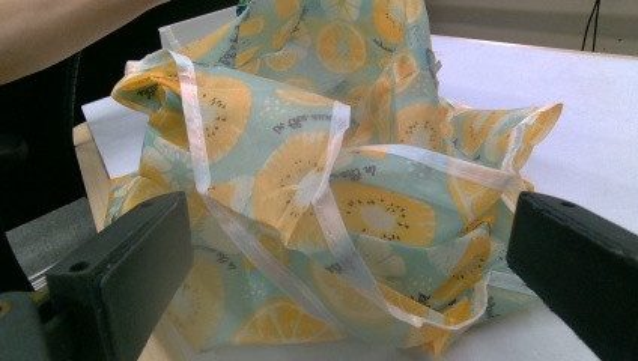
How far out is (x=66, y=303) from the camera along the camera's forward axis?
2.01 inches

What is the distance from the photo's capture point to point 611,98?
0.30 meters

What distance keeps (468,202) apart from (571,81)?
12.00 inches

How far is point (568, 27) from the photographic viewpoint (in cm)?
122.1

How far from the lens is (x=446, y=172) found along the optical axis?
0.448 feet

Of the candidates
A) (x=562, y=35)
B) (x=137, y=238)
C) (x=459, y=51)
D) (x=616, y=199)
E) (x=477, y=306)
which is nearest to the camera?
(x=137, y=238)

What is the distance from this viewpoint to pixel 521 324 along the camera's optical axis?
0.16 metres

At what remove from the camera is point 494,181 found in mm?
138

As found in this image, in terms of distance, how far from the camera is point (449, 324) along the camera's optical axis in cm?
13.3

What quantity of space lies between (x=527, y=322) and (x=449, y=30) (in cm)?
167.0

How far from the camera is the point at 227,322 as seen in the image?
16.0 centimetres

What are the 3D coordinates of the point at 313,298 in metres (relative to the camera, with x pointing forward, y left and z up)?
(0.139, 0.002, -0.050)

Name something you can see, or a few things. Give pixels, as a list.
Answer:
- cloth bag (331, 187)

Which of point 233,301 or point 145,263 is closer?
point 145,263

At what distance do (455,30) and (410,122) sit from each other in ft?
5.23

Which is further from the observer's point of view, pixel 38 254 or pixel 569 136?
pixel 38 254

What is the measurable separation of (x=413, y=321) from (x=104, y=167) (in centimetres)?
37.4

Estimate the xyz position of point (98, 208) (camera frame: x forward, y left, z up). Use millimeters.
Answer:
(312, 211, -27)
